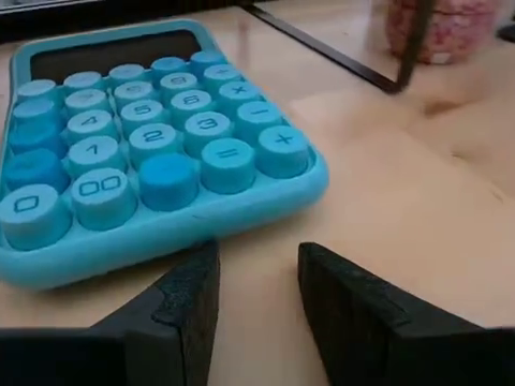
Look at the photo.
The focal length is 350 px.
- Estimate how far from the lens the turquoise calculator @ (142, 139) is. Measure in m.
- 0.111m
- In which direction and by how much should the end effector translate sideways to align with the turquoise calculator @ (142, 139)? Measure in m.
- 0.038m to the left
- Determine, in the wrist camera frame, whether the TCP must shift up or down to point straight at the turquoise calculator @ (142, 139).
- Up
